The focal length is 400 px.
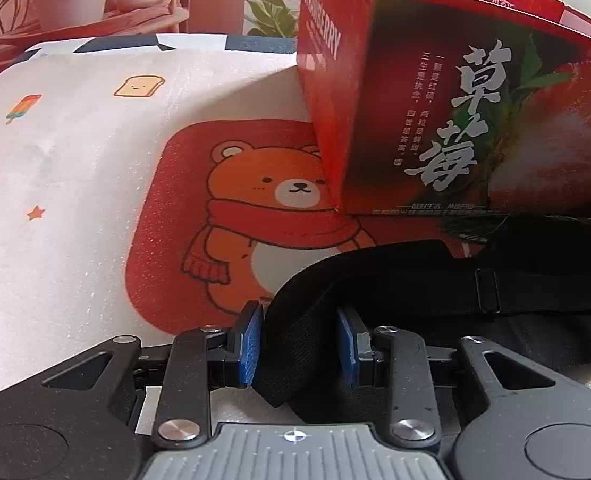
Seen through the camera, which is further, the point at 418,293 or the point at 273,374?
the point at 418,293

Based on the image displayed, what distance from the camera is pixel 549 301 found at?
0.169 m

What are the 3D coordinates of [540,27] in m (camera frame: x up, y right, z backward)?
(0.100, 0.117, -0.143)

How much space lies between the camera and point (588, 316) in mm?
167

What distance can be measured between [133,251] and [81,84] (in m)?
0.235

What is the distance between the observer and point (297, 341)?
145 millimetres

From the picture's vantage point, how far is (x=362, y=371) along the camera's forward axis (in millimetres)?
102

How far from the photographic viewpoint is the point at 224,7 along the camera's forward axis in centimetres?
66.8

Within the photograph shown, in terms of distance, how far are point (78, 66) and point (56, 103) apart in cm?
8.9

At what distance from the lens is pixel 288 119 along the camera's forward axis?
29.7 cm

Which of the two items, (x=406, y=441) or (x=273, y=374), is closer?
(x=406, y=441)

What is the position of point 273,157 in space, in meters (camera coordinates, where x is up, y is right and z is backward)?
(0.055, -0.014, -0.261)

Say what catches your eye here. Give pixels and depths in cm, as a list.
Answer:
- black eye mask [543, 280]: 17.3 cm
- bear mat [251, 221]: 21.9 cm
- red strawberry box [490, 126]: 18.4 cm

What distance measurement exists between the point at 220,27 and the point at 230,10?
0.129ft

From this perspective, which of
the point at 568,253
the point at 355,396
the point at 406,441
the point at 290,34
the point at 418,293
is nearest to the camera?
the point at 406,441

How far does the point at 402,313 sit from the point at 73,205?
0.634 ft

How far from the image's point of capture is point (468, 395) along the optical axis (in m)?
0.080

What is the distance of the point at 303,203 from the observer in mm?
232
